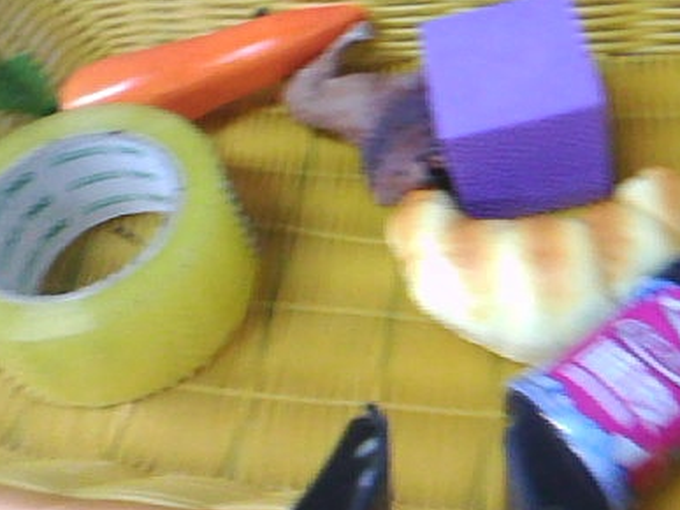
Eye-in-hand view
The toy carrot or the purple foam block: which one is nearer the fingertips? Answer in a sentence.

Considering the toy carrot and the purple foam block, the one nearest the gripper tips turns out to be the purple foam block.

Are the jaws nearer the pink-labelled can or the croissant? Answer in a sentence.

In the comparison of the pink-labelled can and the croissant, the gripper's nearest is the pink-labelled can.

